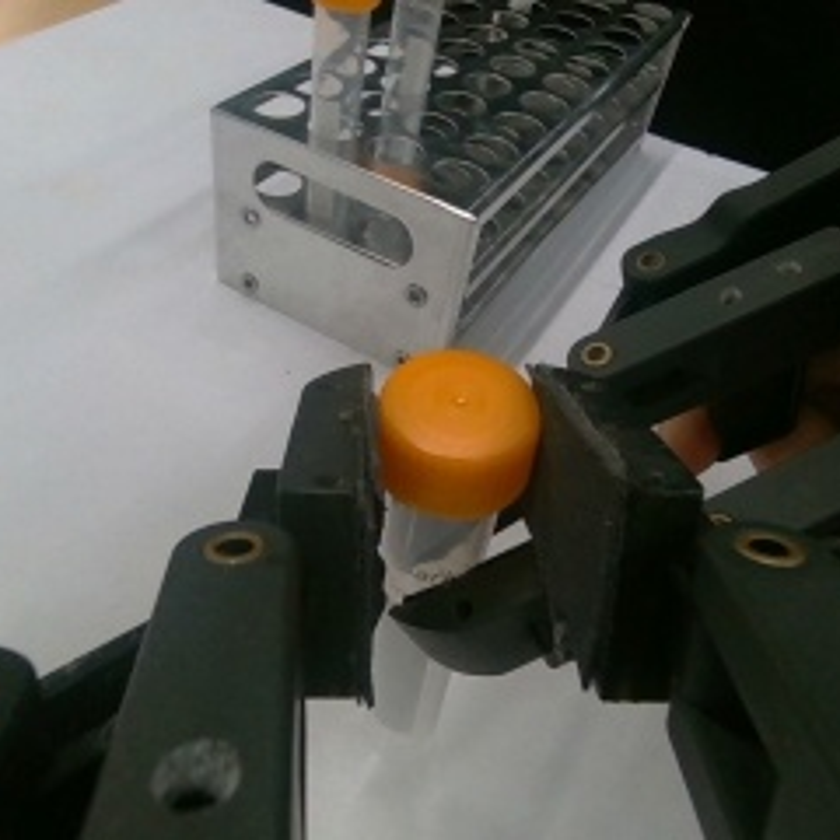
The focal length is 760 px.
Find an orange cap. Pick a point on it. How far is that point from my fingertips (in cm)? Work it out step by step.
Where the fingertips would meet: at (441, 433), depth ≈ 11.2 cm
Orange cap: at (460, 407), depth ≈ 10.0 cm
Forward = object depth − fingertip depth = 10.0 − 11.2 = -1.2 cm
Right of the fingertips ≈ 0.1 cm
Down from the fingertips ≈ -0.4 cm
Total distance = √(forward² + right² + down²) = √((-1.2)² + 0.1² + (-0.4)²) = 1.3 cm
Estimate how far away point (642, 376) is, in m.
0.123
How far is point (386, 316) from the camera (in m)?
0.271
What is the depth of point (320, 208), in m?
0.261
